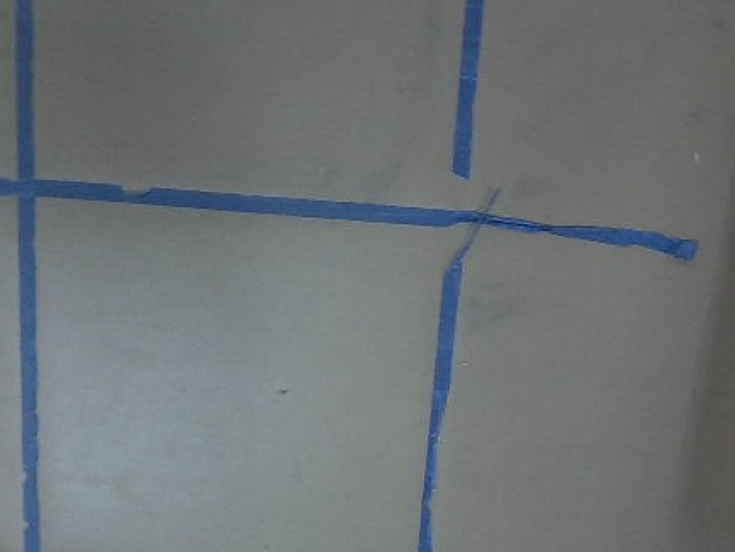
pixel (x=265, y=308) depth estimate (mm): 463
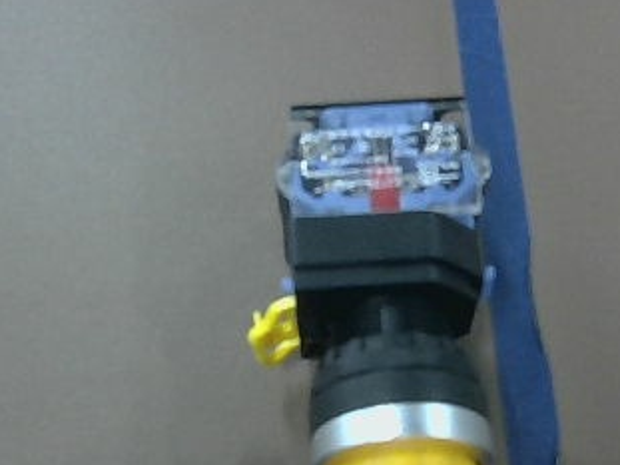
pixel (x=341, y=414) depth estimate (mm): 134
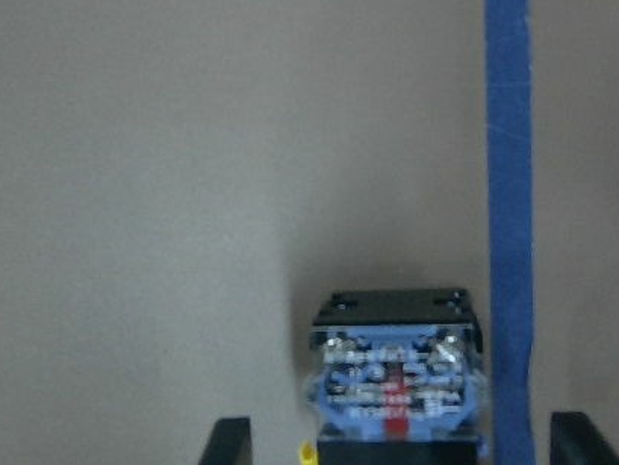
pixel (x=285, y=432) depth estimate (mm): 174
